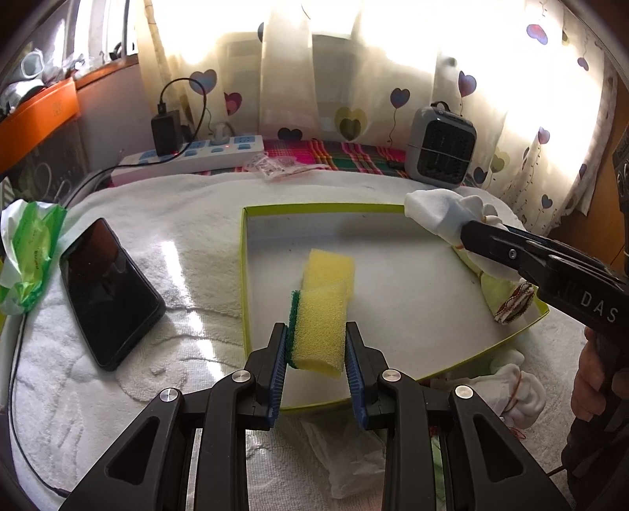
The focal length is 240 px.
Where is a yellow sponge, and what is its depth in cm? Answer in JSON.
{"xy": [326, 268], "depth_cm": 15.5}
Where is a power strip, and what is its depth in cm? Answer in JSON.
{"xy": [201, 157], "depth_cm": 29.4}
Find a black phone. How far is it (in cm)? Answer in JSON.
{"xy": [116, 306], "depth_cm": 13.6}
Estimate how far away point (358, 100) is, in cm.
36.5
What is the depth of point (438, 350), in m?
0.157
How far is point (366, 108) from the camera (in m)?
0.374
